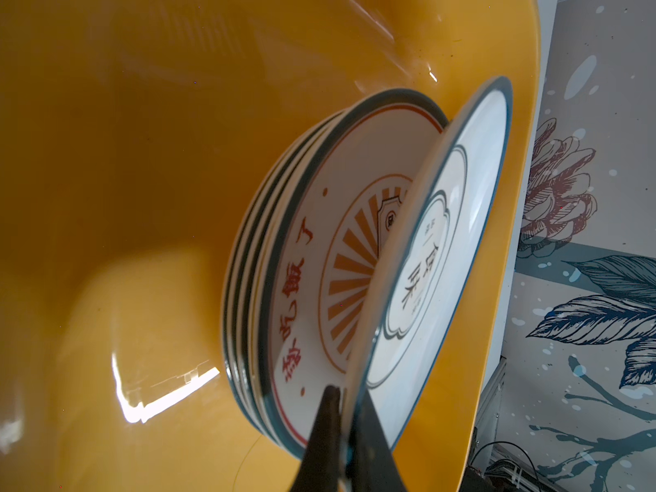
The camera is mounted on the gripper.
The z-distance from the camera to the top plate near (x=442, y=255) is 6 inches.
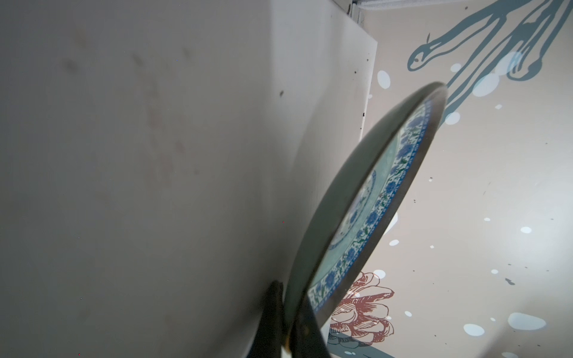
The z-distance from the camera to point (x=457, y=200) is 10 inches.
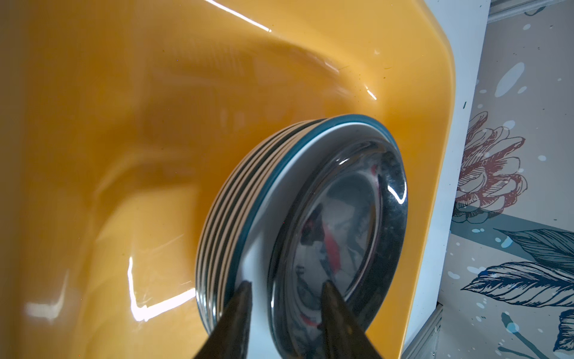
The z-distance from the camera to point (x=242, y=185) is 4 inches.
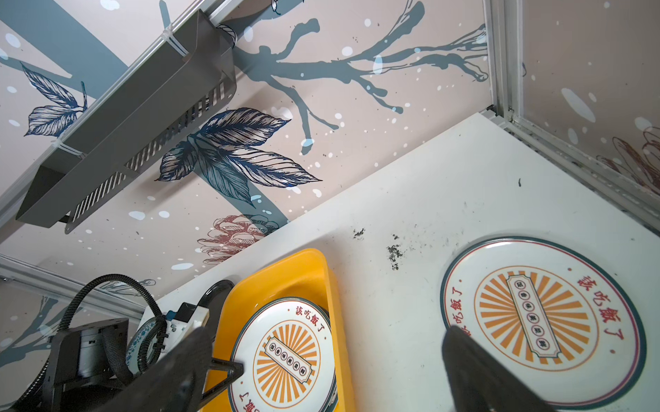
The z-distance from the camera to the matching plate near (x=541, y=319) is 11 inches.
